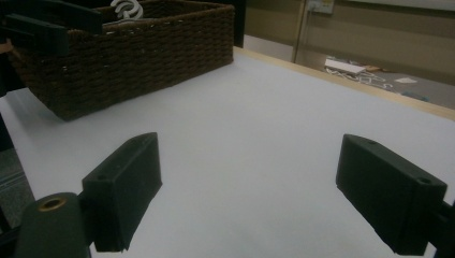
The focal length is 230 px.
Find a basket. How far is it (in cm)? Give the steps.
Position in the image: (123, 62)
Opposite edges: (118, 24), (144, 93)
Size in pixels = √((144 - 118)² + (93 - 24)²) = 74 px
Real size ≈ 11.7 cm
Distance = focal length × real size / size in pixels = 230 × 11.7 / 74 = 36.4 cm
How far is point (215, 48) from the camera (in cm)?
50.2
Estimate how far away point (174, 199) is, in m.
0.24
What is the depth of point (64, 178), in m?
0.26
